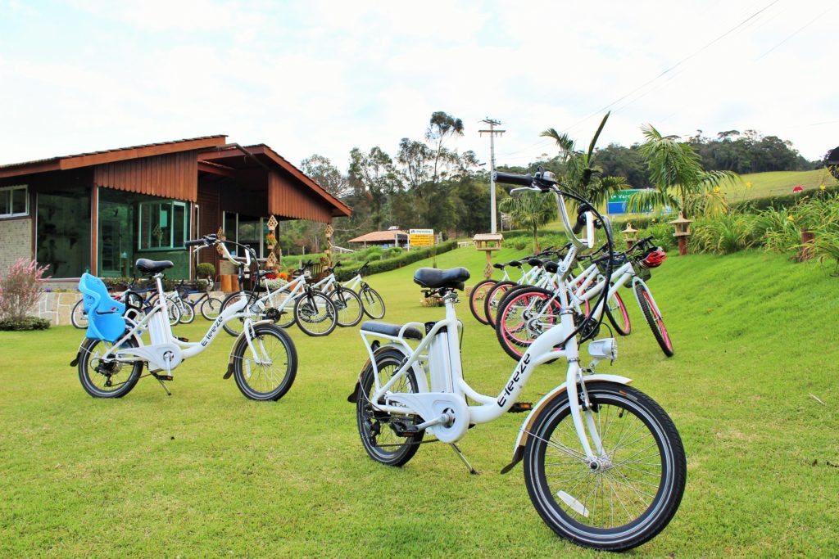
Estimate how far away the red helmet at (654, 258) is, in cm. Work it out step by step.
Edges: (662, 247), (645, 267)
Physical size: about 22.4 cm
Size in the image = sqrt((662 - 645)^2 + (267 - 247)^2) = 26 px
Focal length: about 560 px
Distance from the camera = focal length * physical size / size in the image = 560 * 22.4 / 26 = 482.5 cm
